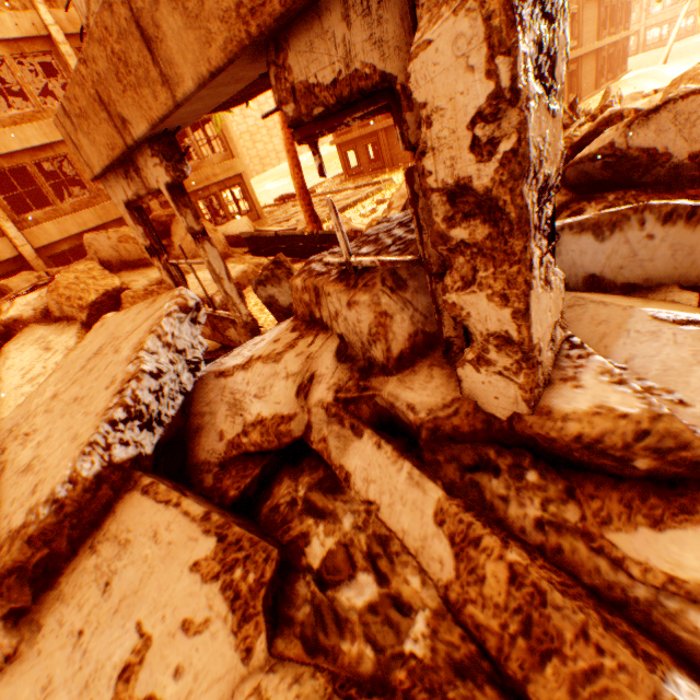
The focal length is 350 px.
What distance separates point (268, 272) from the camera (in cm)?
434

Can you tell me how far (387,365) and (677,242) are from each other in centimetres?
275

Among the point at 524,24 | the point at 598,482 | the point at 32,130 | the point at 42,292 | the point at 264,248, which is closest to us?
the point at 524,24

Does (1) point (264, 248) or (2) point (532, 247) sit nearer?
(2) point (532, 247)

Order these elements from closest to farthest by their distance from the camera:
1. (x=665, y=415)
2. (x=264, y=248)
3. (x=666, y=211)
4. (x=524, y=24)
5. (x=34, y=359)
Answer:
(x=524, y=24)
(x=665, y=415)
(x=666, y=211)
(x=264, y=248)
(x=34, y=359)

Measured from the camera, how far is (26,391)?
25.7 ft

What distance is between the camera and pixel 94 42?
2.55 metres

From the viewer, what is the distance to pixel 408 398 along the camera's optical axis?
216 centimetres

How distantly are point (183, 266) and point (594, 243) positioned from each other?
36.9 ft

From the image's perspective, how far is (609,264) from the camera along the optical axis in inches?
121

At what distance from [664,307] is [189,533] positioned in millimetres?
3516

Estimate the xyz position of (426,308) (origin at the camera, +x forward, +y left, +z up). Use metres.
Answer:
(2.35, -0.51, 0.28)

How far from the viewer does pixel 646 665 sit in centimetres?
122

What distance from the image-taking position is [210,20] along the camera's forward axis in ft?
5.73

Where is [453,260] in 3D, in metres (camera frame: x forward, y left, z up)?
(1.58, -0.47, 0.40)

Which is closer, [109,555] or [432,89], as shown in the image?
[432,89]

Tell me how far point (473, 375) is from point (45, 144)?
17874 mm

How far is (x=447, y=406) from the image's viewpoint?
2.02 meters

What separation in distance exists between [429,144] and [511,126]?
11.2 inches

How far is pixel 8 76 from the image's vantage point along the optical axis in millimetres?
14453

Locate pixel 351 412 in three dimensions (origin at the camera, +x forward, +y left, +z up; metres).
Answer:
(2.37, -0.01, -0.43)

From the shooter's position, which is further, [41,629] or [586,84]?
[586,84]

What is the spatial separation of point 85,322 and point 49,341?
3.15 ft
